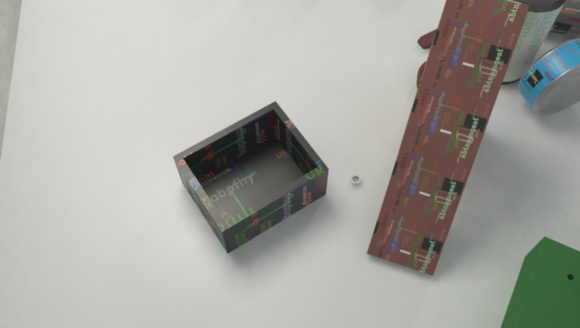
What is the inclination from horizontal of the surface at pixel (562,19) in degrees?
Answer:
70 deg
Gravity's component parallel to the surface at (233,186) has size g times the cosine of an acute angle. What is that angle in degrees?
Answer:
90 deg
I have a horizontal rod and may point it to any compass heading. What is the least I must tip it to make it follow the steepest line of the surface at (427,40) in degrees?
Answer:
3 deg
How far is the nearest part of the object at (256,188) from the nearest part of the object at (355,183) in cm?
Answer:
3 cm
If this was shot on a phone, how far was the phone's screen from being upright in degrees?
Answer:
61 deg
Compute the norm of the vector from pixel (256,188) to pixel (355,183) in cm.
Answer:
10 cm
